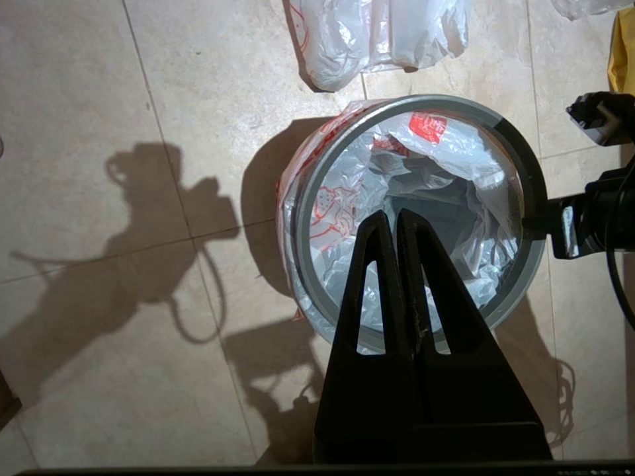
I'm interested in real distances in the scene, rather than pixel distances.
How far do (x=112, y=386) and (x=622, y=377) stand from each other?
102.0cm

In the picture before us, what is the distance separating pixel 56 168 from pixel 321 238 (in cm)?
43.6

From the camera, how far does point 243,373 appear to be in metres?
0.73

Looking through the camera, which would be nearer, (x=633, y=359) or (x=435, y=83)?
(x=435, y=83)

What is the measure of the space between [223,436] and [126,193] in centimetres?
42.9

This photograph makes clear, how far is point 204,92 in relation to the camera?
644 millimetres

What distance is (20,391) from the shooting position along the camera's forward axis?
27.29 inches

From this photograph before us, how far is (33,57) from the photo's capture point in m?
0.61

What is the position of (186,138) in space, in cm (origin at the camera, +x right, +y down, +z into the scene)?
(-19.2, -14.7, 65.2)

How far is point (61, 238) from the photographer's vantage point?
65.4cm

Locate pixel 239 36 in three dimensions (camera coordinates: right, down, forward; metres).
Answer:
(-0.112, -0.292, 0.635)

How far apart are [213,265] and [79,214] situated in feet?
0.66

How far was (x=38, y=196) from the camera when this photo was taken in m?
0.64

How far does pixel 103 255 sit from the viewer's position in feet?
2.19

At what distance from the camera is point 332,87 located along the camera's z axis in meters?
0.63

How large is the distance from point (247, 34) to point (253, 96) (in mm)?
85

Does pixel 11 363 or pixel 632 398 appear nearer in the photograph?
pixel 11 363

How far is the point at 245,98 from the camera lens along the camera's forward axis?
653 millimetres

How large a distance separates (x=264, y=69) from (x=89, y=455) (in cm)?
67.7

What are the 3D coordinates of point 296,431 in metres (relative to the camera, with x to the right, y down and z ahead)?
(-0.037, 0.342, 0.761)

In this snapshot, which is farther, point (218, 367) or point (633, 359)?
point (633, 359)
